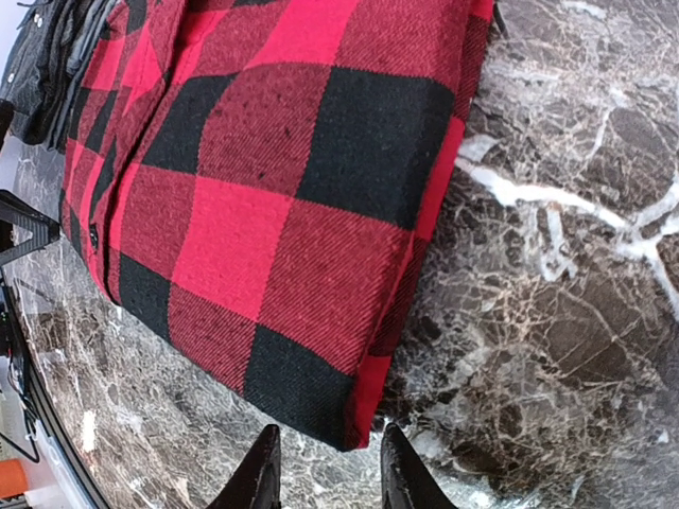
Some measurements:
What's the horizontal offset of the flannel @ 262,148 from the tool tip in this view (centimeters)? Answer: Left by 2.1 centimeters
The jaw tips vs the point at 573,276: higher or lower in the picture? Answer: Lower
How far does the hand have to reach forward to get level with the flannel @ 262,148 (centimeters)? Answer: ~4.8 centimeters
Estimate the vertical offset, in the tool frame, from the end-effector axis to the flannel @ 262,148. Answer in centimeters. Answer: Up by 7.1 centimeters
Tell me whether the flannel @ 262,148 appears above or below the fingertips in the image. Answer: Above
